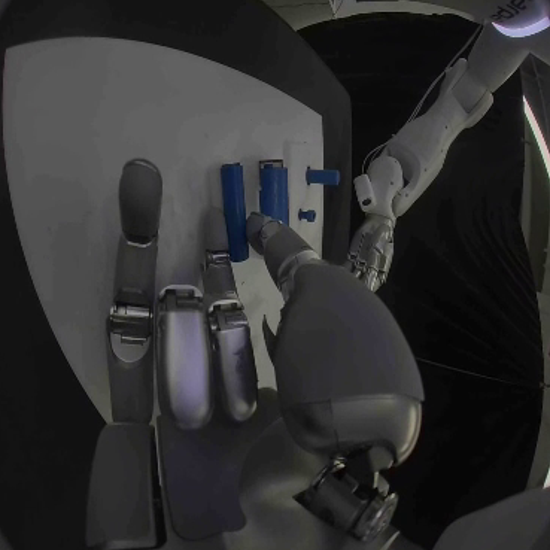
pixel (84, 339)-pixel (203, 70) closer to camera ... pixel (84, 339)
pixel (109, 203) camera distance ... 75 millimetres
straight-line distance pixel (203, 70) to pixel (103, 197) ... 98 millimetres
